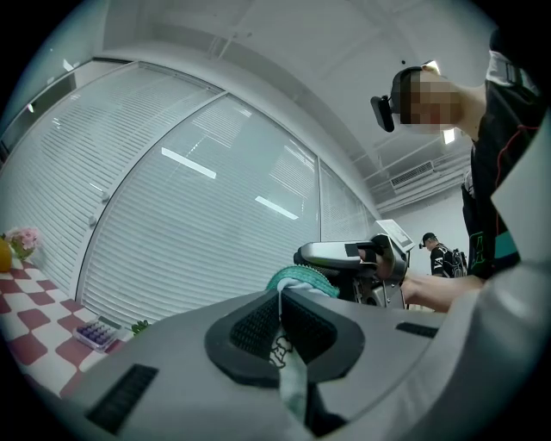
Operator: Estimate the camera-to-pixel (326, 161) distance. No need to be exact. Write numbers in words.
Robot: One hundred thirty-six centimetres
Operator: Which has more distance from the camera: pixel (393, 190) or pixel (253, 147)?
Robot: Pixel (393, 190)
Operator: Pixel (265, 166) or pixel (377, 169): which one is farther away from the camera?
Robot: Pixel (377, 169)
